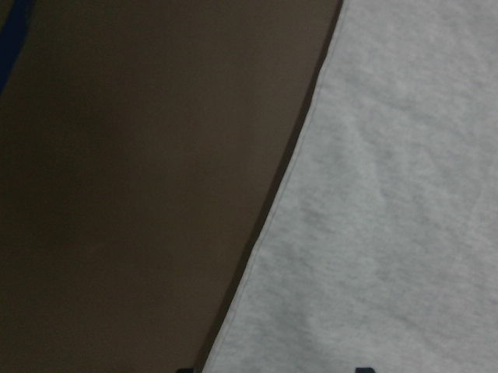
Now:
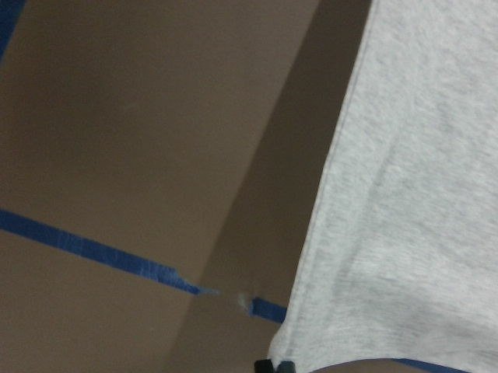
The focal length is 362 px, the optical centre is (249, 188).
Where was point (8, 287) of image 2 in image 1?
out of view
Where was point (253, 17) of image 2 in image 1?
[224, 146]
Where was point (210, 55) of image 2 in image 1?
[180, 187]
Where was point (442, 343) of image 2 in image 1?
out of view
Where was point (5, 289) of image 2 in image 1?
out of view
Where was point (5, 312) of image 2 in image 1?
out of view
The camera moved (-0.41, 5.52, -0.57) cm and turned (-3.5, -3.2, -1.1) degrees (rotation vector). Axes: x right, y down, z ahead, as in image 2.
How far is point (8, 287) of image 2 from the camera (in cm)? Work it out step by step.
In image 1: out of view, so can't triangulate
Depth ~ 17.9 cm
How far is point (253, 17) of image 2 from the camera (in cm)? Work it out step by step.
In image 1: (224, 146)
Lens distortion: small
Corrected for the turn = (224, 146) rotated by (3.5, 3.2, 1.1) degrees = (245, 123)
Parallax in y = 123 - 17 = 106 px
Pixels from centre = 123 - 188 = -65 px
Depth = (focal length * move down - pixels from centre * move ahead) / parallax = (362 * 5.52 - (-65) * (-0.57)) / 106 = (1998.24 - 37.05) / 106 = 1961.19 / 106 = 18.5 cm
